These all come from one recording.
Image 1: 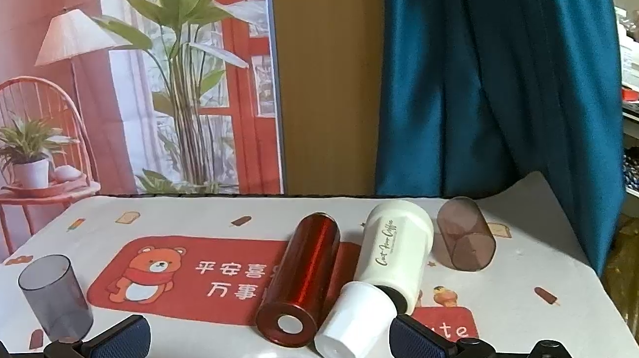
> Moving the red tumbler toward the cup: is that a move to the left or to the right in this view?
left
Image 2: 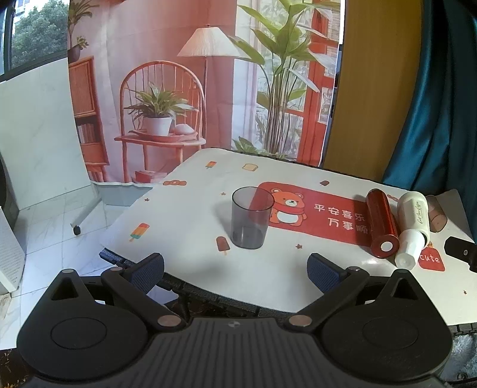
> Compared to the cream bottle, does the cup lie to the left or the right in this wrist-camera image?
left
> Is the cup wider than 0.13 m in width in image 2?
no
